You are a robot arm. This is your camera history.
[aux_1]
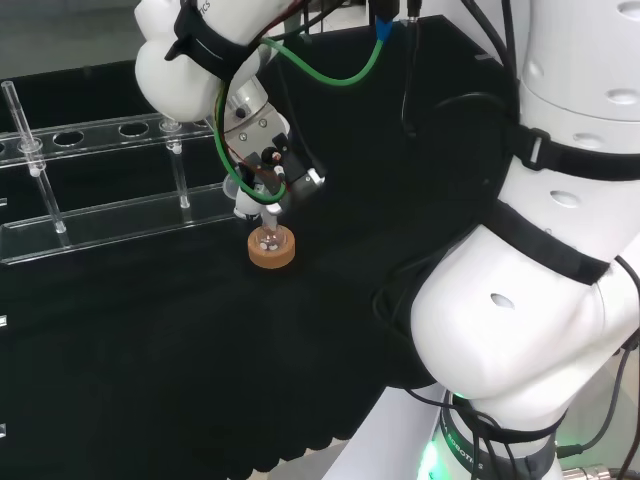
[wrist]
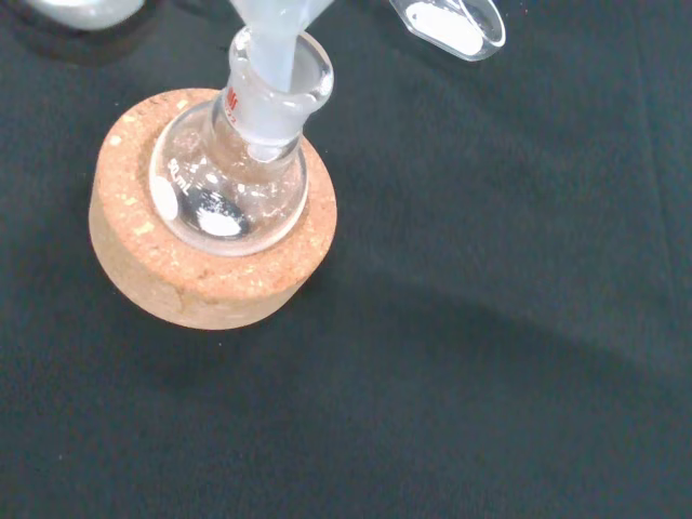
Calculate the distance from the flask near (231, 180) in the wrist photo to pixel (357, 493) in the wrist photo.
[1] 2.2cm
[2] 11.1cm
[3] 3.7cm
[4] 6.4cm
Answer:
[2] 11.1cm
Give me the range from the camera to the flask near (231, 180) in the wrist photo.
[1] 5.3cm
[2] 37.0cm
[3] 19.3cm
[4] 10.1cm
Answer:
[3] 19.3cm
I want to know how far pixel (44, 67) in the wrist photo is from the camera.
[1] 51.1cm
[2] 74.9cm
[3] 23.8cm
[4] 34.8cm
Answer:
[3] 23.8cm
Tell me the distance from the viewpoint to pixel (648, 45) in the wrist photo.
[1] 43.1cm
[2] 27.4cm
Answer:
[1] 43.1cm
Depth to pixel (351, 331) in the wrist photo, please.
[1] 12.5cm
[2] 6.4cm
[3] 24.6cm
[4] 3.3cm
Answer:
[3] 24.6cm
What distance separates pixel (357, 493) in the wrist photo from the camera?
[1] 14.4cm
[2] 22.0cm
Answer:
[2] 22.0cm
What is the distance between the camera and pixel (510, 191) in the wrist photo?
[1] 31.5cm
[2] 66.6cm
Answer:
[1] 31.5cm
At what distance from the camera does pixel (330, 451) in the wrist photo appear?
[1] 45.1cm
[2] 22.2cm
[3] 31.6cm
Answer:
[2] 22.2cm
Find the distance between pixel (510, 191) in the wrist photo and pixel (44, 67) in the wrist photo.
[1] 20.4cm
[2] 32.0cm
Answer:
[1] 20.4cm
